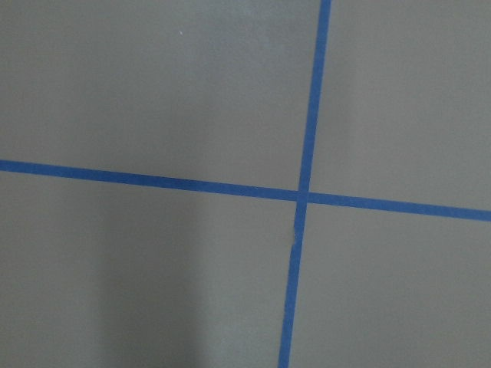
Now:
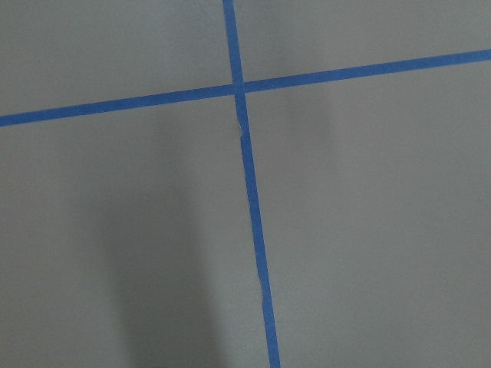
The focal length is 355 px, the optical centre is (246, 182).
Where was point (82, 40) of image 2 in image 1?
[159, 111]
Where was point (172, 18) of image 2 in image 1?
[254, 112]
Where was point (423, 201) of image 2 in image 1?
[453, 348]
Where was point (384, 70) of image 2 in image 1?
[446, 213]
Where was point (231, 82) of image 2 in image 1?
[297, 189]
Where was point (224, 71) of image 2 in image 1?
[292, 177]
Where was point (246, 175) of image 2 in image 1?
[289, 284]
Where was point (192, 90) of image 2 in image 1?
[256, 187]
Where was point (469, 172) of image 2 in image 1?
out of view
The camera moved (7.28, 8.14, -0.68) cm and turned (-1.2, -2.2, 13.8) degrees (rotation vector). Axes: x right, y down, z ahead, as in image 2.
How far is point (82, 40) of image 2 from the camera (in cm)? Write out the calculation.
In image 1: (159, 111)
Lens distortion: small
Without the rotation = (159, 111) rotated by (1.2, 2.2, -13.8) degrees = (158, 125)
Disparity in y = 125 - 40 = 85 px
Pixels from centre = 125 - 182 = -57 px
Depth = (focal length * move down - pixels from centre * move ahead) / disparity = (355 * 8.14 - (-57) * (-0.68)) / 85 = (2889.7 - 38.76) / 85 = 2850.94 / 85 = 33.5 cm
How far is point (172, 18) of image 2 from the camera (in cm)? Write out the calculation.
In image 1: (254, 112)
Lens distortion: small
Without the rotation = (254, 112) rotated by (1.2, 2.2, -13.8) degrees = (250, 103)
Disparity in y = 103 - 18 = 85 px
Pixels from centre = 103 - 182 = -79 px
Depth = (focal length * move down - pixels from centre * move ahead) / disparity = (355 * 8.14 - (-79) * (-0.68)) / 85 = (2889.7 - 53.72) / 85 = 2835.98 / 85 = 33.4 cm
